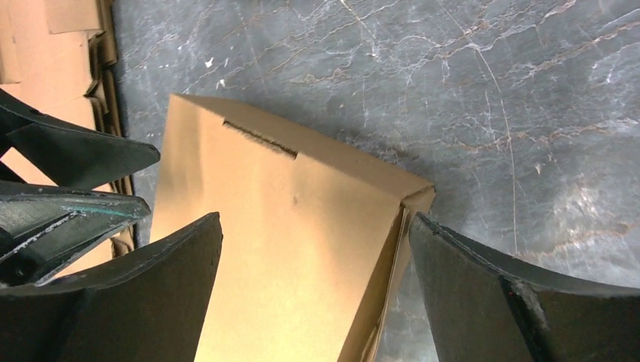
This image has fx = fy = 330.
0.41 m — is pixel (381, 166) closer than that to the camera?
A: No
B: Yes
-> B
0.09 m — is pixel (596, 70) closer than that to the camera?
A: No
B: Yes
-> A
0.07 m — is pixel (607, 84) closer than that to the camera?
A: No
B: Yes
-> A
